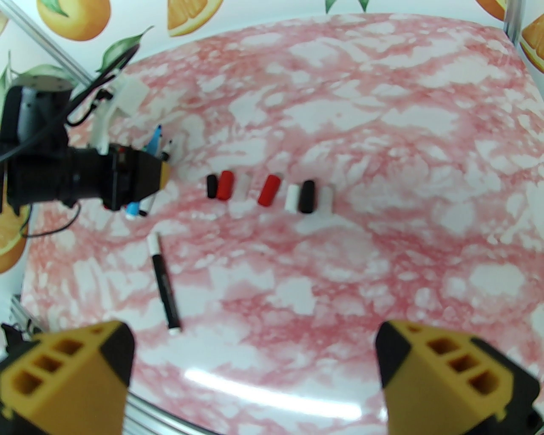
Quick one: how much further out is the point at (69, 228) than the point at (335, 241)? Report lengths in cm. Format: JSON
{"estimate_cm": 19.0}
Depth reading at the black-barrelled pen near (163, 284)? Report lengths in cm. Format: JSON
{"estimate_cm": 34.6}
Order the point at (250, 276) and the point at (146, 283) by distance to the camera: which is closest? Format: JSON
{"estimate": "point at (250, 276)"}
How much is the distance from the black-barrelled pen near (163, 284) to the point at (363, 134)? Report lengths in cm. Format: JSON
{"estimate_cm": 32.0}
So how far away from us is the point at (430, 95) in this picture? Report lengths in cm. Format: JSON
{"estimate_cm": 31.3}
